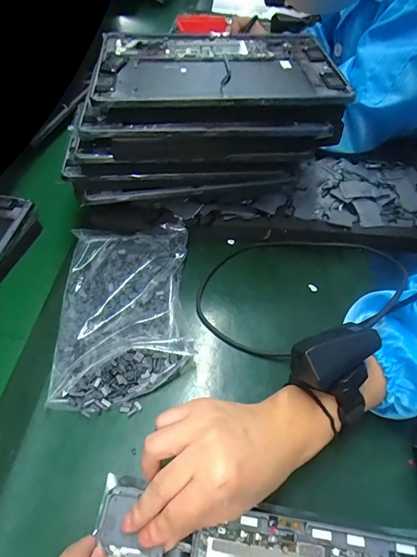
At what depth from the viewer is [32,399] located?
346 mm

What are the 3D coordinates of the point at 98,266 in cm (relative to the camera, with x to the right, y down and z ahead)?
(-13.1, -1.4, 42.9)

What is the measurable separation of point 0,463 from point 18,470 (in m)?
0.02

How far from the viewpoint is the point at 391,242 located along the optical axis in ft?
1.56

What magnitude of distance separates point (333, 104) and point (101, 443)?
0.39 m

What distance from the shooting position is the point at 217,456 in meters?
0.24

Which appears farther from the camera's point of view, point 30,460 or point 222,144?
point 222,144

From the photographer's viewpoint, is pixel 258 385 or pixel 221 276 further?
pixel 221 276

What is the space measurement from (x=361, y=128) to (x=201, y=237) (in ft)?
0.93

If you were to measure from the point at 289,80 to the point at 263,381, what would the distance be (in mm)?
312

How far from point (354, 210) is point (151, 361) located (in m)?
0.34

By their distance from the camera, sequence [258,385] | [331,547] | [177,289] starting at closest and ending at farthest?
[331,547] < [258,385] < [177,289]

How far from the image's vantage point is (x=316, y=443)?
27.8cm

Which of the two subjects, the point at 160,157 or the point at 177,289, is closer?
the point at 160,157

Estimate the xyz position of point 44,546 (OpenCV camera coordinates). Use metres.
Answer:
(-0.125, 0.204, 0.276)

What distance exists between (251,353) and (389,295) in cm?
14.8

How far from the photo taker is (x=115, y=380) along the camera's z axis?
13.81 inches

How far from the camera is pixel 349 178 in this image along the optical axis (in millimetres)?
522

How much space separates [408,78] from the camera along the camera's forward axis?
1.499 feet

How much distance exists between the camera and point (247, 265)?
45.9 cm

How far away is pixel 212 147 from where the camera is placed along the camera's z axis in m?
0.38

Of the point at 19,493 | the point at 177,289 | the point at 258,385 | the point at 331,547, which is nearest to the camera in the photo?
the point at 331,547

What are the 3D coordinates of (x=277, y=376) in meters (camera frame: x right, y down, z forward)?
(0.071, 0.101, 0.376)
